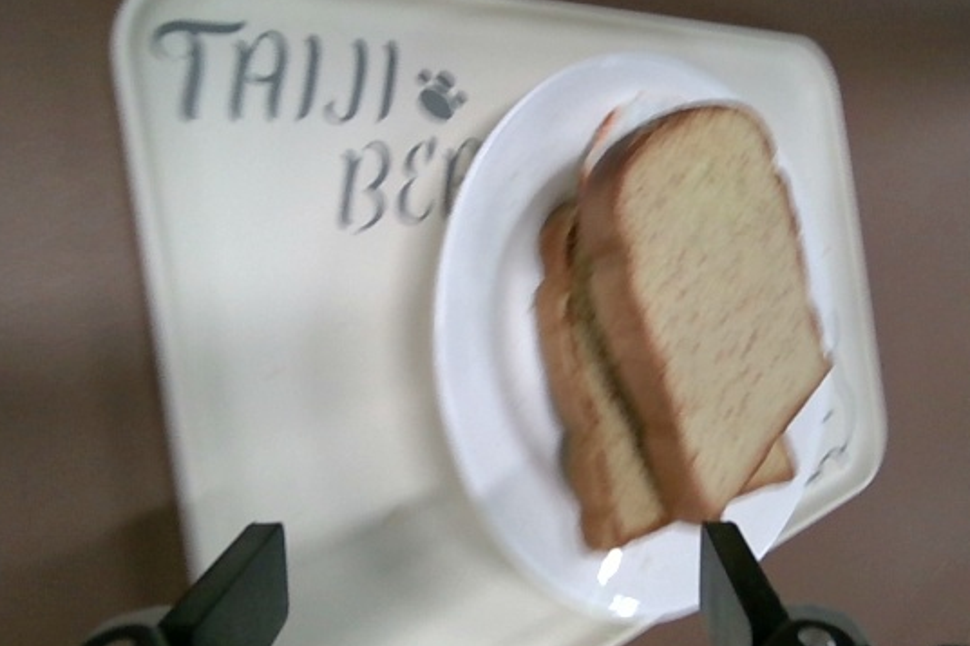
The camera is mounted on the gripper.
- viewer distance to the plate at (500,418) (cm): 26.6
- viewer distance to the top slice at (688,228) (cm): 26.4
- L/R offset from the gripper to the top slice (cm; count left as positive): -6.6
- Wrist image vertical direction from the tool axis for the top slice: up
